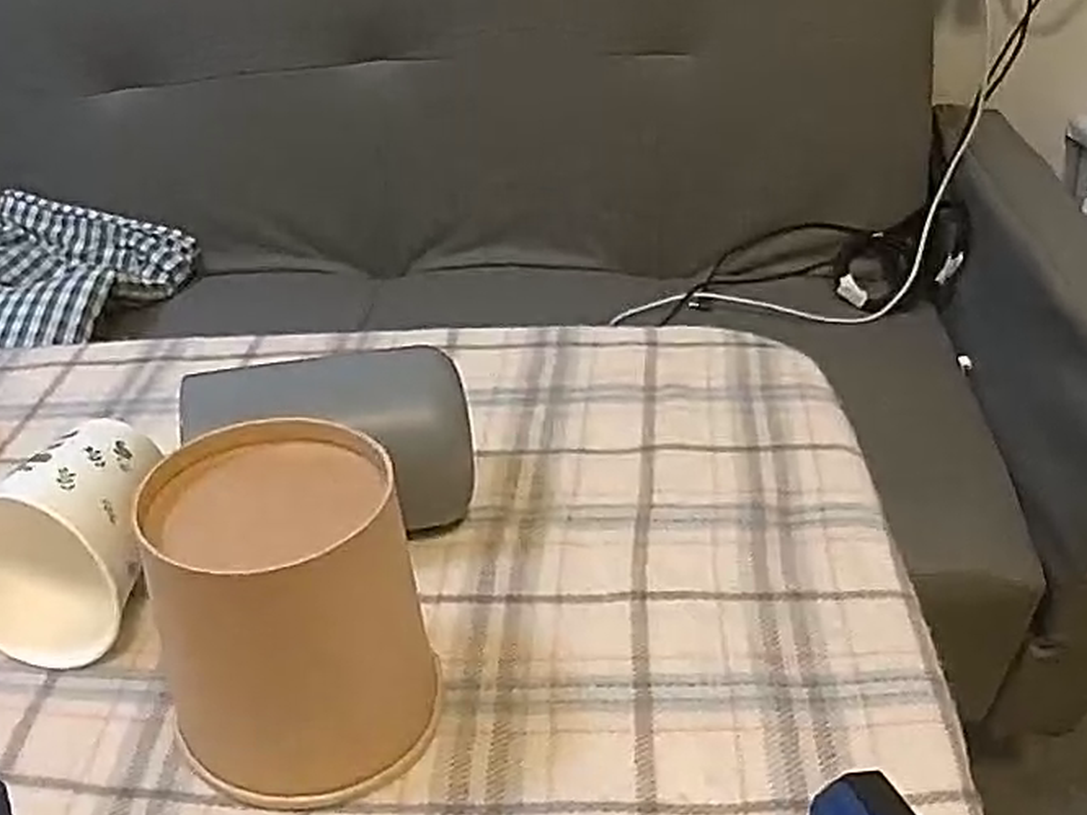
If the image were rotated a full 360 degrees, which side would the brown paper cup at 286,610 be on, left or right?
Left.

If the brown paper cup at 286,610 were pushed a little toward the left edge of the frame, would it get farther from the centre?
Yes.

